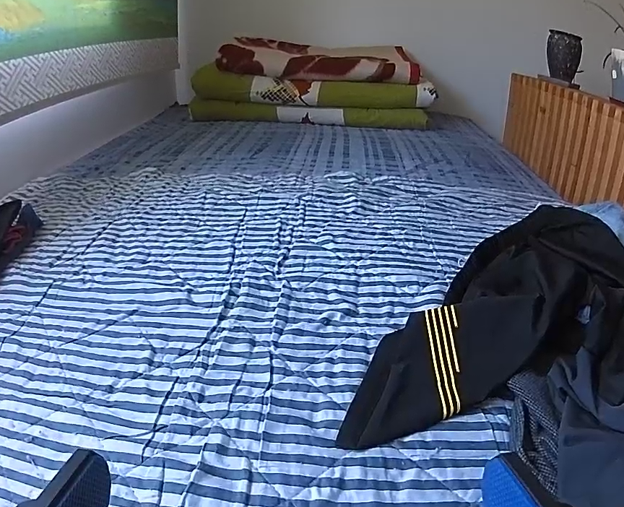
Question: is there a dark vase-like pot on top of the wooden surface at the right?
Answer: yes, a dark pot is standing on it near the wall.

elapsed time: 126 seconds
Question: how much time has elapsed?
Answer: 126 seconds have elapsed.

Question: What's the camera depth reading for the spot at (257,98) (inches)? Round it. Use a full sentence.
Answer: Along the camera's viewing axis, the spot at (257,98) is 63 inches out.

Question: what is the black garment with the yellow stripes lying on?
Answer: it's lying on the striped bed cover.

Question: Can you estimate how far the spot at (257,98) is from the striped bed @ (185,373) (inches)? Round it. Use a full sentence.
Answer: In the real scene, the striped bed @ (185,373) and the spot at (257,98) are separated by 53 inches, point to point.

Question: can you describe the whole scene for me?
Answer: it's a bed with a blue and white striped cover, with folded blankets stacked at the far end. some dark clothes are piled on the right, and a bit of dark fabric shows at the left edge. two blue gripper tips poke in at the bottom, and there's a striped wooden piece with pots on it at the right.

Question: please estimate depth for the striped bed @ (185,373)
[inches] Round it. Use a full sentence.
Answer: The striped bed @ (185,373) lies at roughly 18 inches from the camera.

Question: I want to know how far the spot at (453,429) is from the camera. [inches] Round it. Use a full sentence.
Answer: Seen from the camera, the spot at (453,429) lies at a depth of 15 inches.

